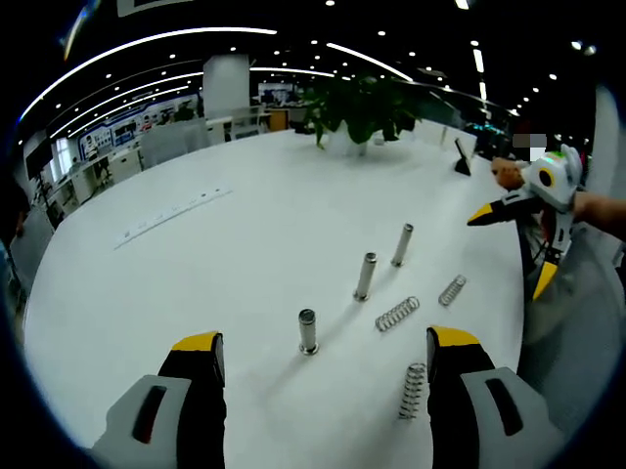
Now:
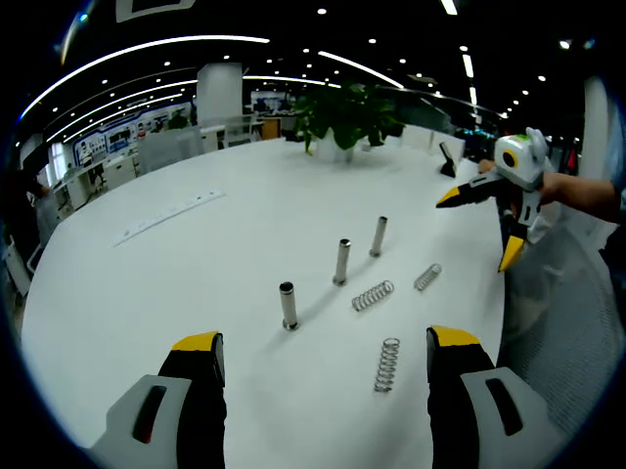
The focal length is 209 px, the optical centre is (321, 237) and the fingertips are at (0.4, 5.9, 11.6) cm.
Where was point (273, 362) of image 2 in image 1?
[290, 387]
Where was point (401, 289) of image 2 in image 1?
[426, 305]
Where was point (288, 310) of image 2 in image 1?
[306, 335]
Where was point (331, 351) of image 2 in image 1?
[353, 376]
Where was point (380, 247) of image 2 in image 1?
[403, 257]
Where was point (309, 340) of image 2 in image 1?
[329, 364]
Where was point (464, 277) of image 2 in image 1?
[488, 290]
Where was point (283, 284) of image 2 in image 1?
[303, 312]
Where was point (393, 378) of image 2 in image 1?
[417, 405]
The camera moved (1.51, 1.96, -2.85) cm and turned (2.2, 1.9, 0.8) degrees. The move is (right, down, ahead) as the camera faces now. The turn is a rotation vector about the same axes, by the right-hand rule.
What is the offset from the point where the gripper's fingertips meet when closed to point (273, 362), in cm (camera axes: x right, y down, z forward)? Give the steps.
Match in image 1: (290, 387)
Lens distortion: too large to triangulate
Estimated depth ≈ 15.9 cm
Right of the camera ≈ -4.3 cm
Down from the camera ≈ 11.1 cm
Offset = (right, down, depth) - fingertips = (-4.3, 11.1, 15.9) - (0.4, 5.9, 11.6) = (-4.7, 5.2, 4.3) cm
Between the fingers? no
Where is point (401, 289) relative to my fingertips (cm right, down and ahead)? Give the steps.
Match in image 1: (426, 305)
Lens distortion: too large to triangulate
Estimated depth ≈ 23.7 cm
Right of the camera ≈ 9.8 cm
Down from the camera ≈ 6.4 cm
Offset = (right, down, depth) - fingertips = (9.8, 6.4, 23.7) - (0.4, 5.9, 11.6) = (9.4, 0.5, 12.1) cm
Between the fingers? no
